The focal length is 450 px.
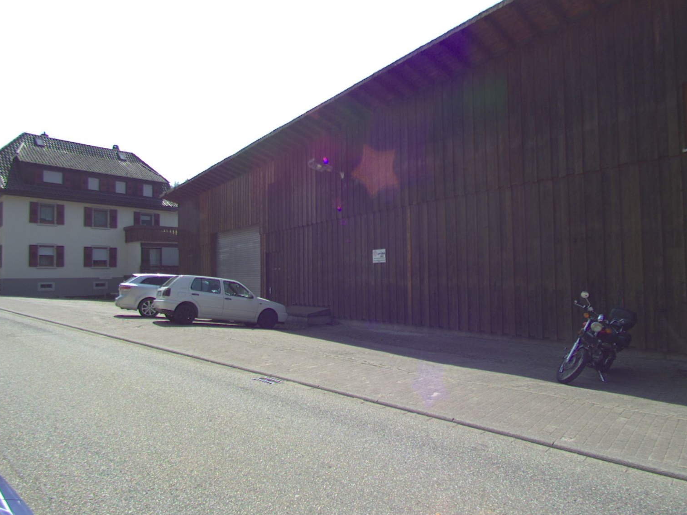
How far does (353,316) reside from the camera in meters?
14.7

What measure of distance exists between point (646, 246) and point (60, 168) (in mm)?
36986

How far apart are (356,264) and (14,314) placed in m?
12.3

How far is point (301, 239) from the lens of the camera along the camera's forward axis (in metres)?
17.2

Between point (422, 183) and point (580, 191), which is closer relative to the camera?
point (580, 191)

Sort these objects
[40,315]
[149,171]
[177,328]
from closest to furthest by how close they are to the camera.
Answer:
[177,328] → [40,315] → [149,171]

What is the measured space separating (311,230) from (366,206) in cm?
324

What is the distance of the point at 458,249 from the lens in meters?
11.2

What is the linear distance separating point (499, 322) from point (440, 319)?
1.76 m

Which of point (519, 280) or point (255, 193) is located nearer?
point (519, 280)

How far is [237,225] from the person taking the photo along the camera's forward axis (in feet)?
72.6

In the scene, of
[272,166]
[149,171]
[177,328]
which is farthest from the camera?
[149,171]

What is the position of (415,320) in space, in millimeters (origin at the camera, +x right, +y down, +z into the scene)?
(1989, 1675, 12381)

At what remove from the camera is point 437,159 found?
11.8 m

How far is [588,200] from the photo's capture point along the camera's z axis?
343 inches

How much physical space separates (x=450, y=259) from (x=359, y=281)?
3750mm

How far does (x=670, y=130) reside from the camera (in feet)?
24.8

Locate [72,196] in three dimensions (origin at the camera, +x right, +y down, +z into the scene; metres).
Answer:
(-19.98, -4.39, 33.54)

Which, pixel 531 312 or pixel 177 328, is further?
pixel 177 328

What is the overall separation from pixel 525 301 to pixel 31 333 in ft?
38.0

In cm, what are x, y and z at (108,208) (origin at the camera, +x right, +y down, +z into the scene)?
(-1849, -378, 3591)

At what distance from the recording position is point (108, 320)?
13612mm

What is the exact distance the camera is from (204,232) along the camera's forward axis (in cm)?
2587
